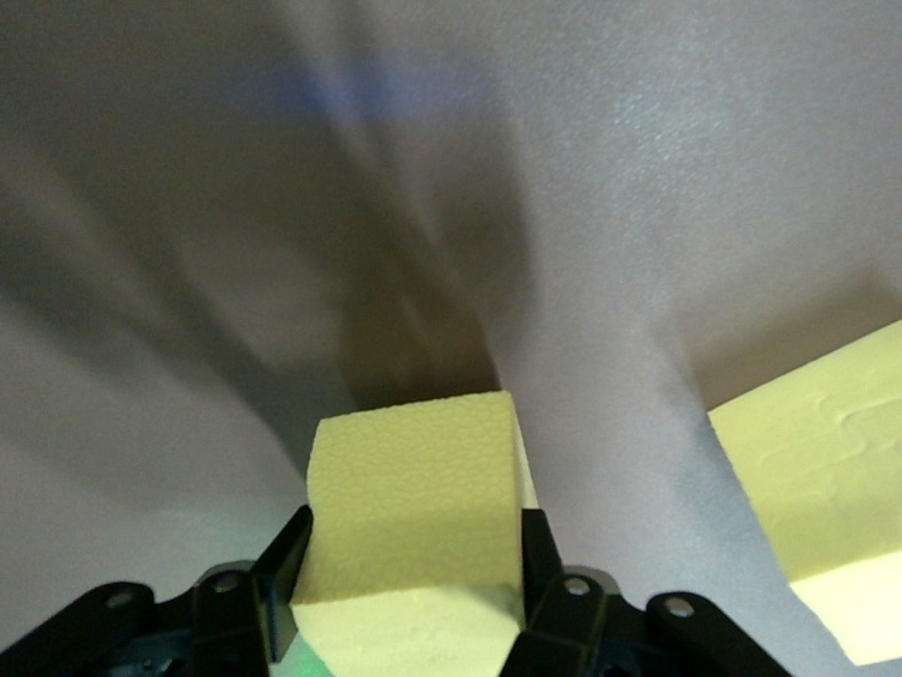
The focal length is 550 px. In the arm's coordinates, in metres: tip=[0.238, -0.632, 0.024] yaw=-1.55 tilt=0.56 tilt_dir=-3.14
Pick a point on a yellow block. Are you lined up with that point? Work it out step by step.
Yellow block: at (412, 578)
Going straight down, the gripper lands at: (425, 463)
Gap right in the image ≈ 0.002 m
Gap up in the image ≈ 0.036 m, after correcting for the viewing angle (in raw pixels, the point is below the landing spot)
Image right, in the arm's axes = (cos(yaw), sin(yaw)) = (cos(-1.55), sin(-1.55)) = (0.021, -1.000)
Image up, in the arm's axes = (-sin(yaw), cos(yaw)) = (1.000, 0.021)
Move = gap right × image right + gap up × image up = 0.002 × (0.021, -1.000) + 0.036 × (1.000, 0.021) = (0.036, -0.001) m
New position = tip + move = (0.238, -0.632) + (0.036, -0.001) = (0.274, -0.633) m
Length of the move = √(0.036² + (-0.001)²) = 0.036 m
Lined up (within 0.02 m)? 0.036 ≥ 0.02, so no
